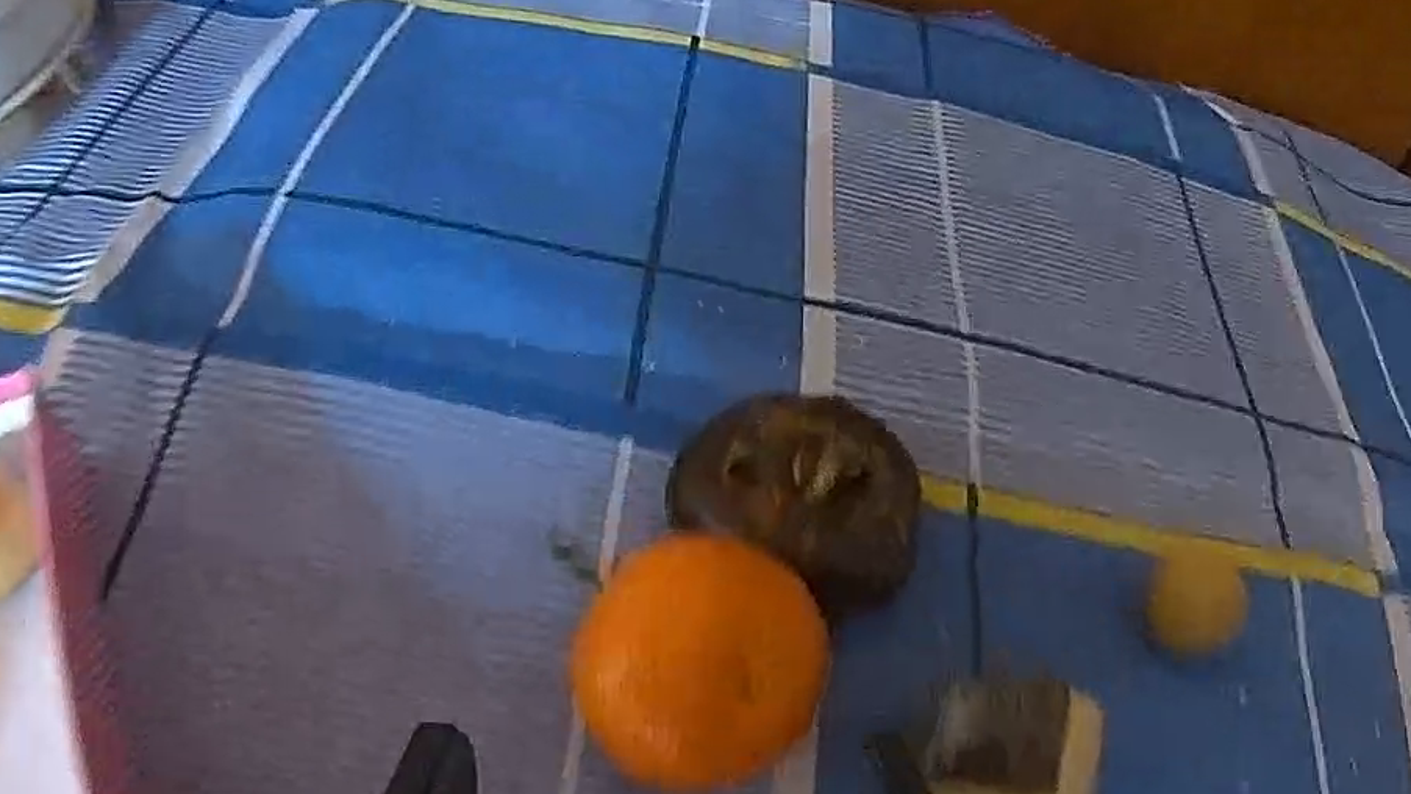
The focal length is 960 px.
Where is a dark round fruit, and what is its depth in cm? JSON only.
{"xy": [813, 482], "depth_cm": 17.3}
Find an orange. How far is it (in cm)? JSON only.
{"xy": [700, 650], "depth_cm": 14.1}
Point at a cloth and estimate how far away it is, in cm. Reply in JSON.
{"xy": [396, 241], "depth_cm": 21.8}
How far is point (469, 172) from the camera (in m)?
0.236
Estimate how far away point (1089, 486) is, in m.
0.213
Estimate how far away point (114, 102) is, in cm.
24.7
